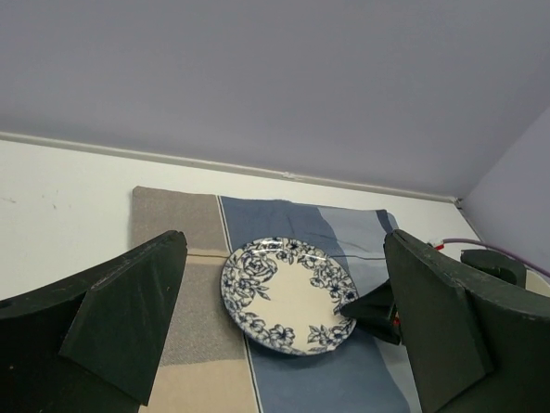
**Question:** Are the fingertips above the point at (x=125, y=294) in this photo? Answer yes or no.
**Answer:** yes

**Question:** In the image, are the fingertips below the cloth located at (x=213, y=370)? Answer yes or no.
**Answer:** no

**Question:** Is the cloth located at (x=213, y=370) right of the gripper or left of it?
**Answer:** left

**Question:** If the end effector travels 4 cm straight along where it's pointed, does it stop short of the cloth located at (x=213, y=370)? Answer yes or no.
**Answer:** no

